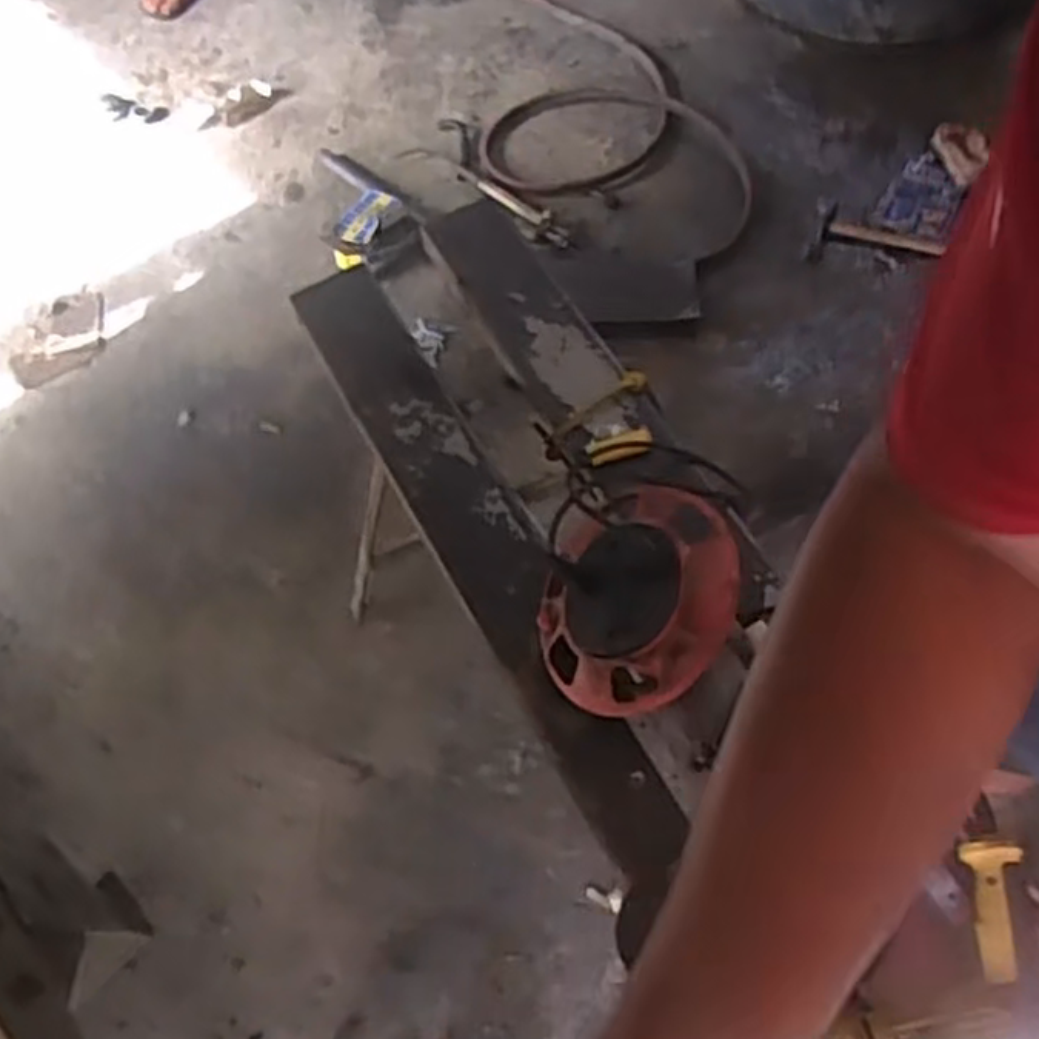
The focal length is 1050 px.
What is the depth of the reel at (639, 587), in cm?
94.5
